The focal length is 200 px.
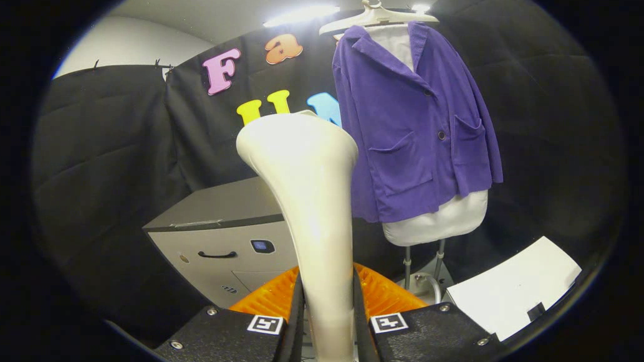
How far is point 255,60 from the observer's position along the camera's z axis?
36.69 inches

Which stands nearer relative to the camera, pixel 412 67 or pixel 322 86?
pixel 412 67

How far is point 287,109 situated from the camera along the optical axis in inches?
40.24

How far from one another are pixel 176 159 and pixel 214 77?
1.985ft

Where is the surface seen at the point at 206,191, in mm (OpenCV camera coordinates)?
(-368, 40, 579)

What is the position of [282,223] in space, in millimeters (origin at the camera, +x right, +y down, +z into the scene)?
(-67, 83, 332)

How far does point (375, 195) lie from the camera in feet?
1.671

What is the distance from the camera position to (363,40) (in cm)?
38.4

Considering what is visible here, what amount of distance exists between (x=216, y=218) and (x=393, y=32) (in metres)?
0.675

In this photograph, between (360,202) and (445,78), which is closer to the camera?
(445,78)

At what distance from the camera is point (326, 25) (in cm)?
42.3

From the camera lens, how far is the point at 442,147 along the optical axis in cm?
42.7

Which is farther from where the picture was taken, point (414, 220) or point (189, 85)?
point (189, 85)

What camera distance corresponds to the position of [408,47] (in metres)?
0.385

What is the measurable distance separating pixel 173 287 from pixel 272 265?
38.28 inches

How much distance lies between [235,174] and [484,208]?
3.783ft

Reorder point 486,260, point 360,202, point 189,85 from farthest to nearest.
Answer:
point 189,85
point 486,260
point 360,202

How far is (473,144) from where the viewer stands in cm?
40.8

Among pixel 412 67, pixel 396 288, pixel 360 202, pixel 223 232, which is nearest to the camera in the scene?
pixel 396 288

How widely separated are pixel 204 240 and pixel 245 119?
0.865m

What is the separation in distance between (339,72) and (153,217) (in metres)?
1.140

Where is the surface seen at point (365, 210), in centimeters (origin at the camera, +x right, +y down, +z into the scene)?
(12.1, 9.6, 55.5)

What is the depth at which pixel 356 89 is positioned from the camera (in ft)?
1.448
